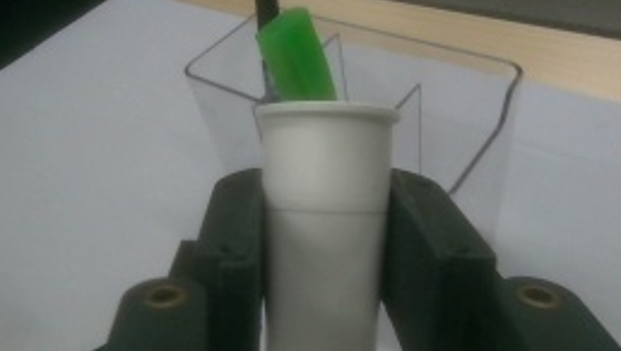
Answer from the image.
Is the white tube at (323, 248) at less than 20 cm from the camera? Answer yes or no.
Yes
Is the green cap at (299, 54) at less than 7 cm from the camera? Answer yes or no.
No
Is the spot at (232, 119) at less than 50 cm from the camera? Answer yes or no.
Yes
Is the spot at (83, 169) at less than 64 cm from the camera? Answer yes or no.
Yes
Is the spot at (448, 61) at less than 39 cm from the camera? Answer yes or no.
Yes
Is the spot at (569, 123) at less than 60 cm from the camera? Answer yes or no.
Yes
